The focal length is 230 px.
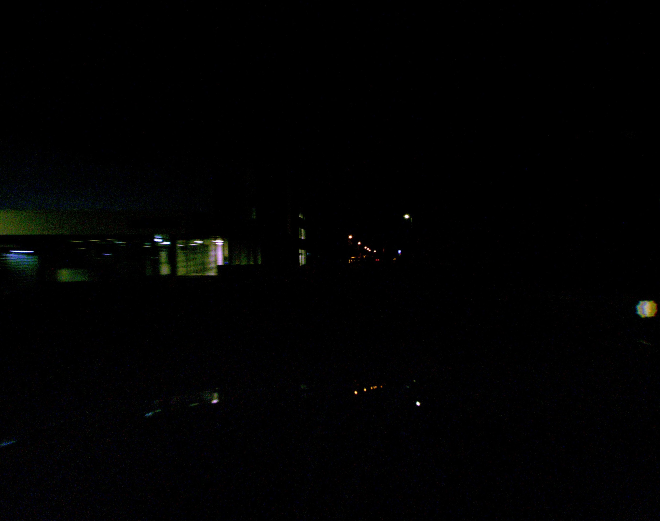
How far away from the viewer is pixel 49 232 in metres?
15.3

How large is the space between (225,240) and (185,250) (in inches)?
142

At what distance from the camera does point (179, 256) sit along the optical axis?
19.8 meters

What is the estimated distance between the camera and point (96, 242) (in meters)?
19.1

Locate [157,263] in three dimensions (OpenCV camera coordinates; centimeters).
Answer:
(-1399, 0, 1869)

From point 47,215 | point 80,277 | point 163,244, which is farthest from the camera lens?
point 163,244

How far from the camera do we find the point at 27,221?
15.1 meters

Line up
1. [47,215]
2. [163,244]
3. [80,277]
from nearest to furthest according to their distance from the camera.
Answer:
[47,215], [80,277], [163,244]

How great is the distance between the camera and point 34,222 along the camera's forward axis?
15162mm

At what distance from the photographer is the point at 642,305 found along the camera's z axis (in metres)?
7.38

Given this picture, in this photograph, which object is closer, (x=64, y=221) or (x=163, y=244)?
(x=64, y=221)

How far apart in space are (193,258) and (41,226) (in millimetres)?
8755

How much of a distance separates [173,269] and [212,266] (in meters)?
3.88

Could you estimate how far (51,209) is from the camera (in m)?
15.3

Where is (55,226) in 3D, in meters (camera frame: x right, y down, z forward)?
(-18.25, -2.43, 15.32)

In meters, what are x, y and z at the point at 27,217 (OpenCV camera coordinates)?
(-19.85, -2.96, 15.13)

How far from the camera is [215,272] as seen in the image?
19.1 m

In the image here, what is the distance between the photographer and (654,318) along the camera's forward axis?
618cm

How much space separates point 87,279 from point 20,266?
10.6ft

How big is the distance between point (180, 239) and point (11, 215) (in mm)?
9286

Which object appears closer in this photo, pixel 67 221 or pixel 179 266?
pixel 67 221

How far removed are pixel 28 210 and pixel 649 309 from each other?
32645 mm

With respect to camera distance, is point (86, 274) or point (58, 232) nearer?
point (58, 232)
